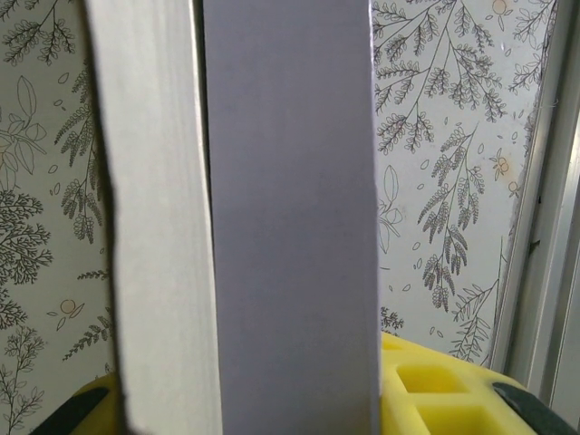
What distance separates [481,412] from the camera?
5.7 centimetres

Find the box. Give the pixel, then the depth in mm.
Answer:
[290,208], 54 mm

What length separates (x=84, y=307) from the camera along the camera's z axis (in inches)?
7.27

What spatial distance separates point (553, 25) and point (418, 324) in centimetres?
20.0

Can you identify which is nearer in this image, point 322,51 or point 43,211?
point 322,51

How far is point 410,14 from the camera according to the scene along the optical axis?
8.03 inches

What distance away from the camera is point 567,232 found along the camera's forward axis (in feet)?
0.708

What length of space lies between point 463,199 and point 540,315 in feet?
0.286

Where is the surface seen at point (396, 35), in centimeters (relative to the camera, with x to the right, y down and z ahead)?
(6.0, -10.6, 20.3)

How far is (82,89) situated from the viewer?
0.184 meters

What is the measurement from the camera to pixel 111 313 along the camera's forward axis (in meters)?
0.186

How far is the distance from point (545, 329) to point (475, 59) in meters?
0.170

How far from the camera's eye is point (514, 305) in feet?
0.697

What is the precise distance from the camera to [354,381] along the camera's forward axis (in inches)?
2.18

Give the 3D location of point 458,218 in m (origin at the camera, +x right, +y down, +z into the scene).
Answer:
(0.098, 0.000, 0.208)

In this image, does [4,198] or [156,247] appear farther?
[4,198]

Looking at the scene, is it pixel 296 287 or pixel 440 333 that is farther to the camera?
pixel 440 333

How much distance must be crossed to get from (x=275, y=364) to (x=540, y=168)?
0.228 m
